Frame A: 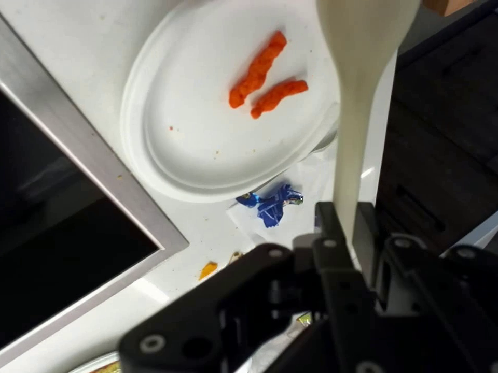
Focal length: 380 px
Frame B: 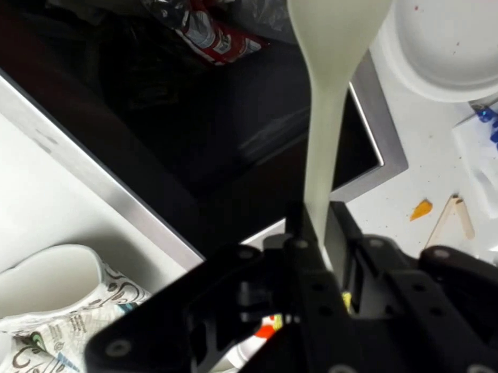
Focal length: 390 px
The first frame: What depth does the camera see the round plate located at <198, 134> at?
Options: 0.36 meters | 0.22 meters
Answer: 0.22 meters
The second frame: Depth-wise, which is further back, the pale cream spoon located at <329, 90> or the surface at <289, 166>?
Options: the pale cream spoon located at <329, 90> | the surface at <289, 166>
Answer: the surface at <289, 166>
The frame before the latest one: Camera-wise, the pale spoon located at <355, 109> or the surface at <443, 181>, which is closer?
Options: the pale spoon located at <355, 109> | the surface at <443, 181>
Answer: the pale spoon located at <355, 109>
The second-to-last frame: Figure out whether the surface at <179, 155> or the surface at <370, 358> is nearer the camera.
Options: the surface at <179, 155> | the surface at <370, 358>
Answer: the surface at <370, 358>
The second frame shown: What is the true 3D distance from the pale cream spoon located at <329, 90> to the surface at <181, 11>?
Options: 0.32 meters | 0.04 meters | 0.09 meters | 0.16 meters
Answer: 0.32 meters
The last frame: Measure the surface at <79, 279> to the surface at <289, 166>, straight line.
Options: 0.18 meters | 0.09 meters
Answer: 0.18 meters
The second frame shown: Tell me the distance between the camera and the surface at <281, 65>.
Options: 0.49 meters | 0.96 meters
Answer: 0.49 meters
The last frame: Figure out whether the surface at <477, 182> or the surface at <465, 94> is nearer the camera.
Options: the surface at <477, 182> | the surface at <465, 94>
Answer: the surface at <465, 94>
